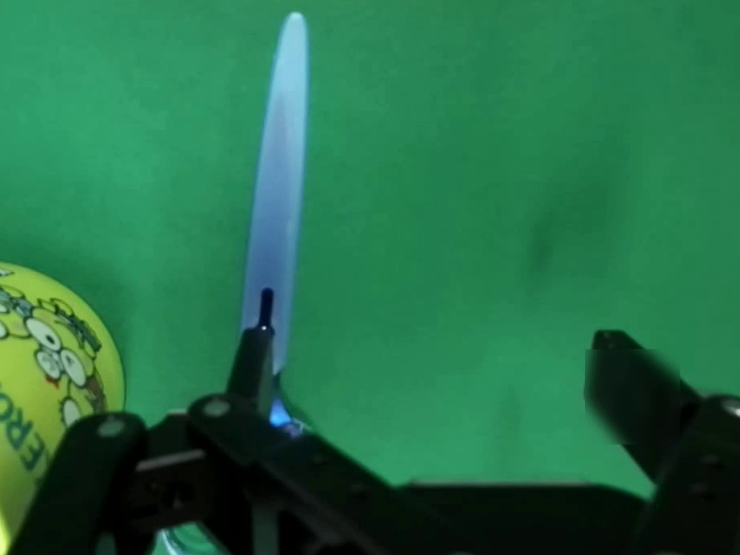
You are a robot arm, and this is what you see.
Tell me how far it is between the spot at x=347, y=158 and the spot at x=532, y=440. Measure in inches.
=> Straight line: 4.9 inches.
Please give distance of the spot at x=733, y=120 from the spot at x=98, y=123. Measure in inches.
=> That's roughly 8.4 inches.
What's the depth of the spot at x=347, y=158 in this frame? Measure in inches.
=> The camera is 7.6 inches from the spot at x=347, y=158.
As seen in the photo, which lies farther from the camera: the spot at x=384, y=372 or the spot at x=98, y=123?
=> Probably the spot at x=384, y=372.
